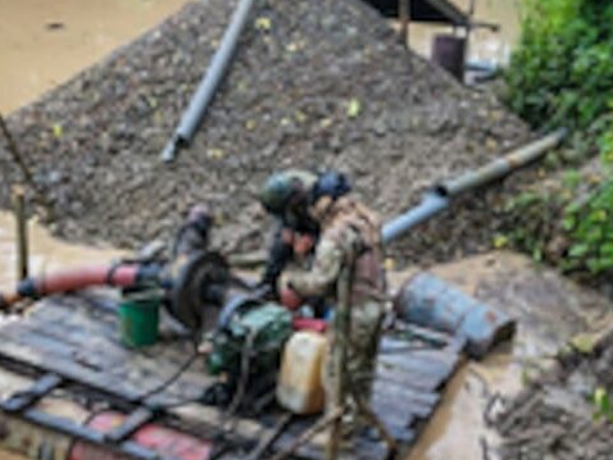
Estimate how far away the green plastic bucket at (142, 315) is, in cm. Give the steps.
Edges: (140, 291), (140, 347)
True size ≈ 37.3 cm
Size in the image = 347 − 291 = 56 px
Focal length ≈ 890 px
Depth = focal length × true size ÷ size in the image = 890 × 37.3 ÷ 56 = 592.8 cm
